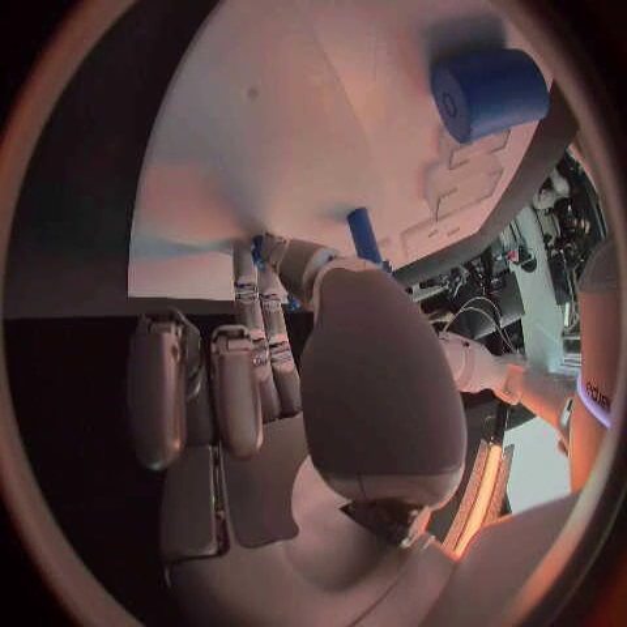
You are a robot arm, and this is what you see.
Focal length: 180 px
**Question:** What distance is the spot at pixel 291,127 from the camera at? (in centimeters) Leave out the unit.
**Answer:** 6.3

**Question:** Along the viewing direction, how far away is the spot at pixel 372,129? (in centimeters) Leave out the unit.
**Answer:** 7.1

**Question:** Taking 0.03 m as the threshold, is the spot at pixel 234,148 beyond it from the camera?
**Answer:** yes

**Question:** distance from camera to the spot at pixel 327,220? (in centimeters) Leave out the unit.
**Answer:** 13.7

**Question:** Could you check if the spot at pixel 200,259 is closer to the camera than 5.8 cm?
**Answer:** no

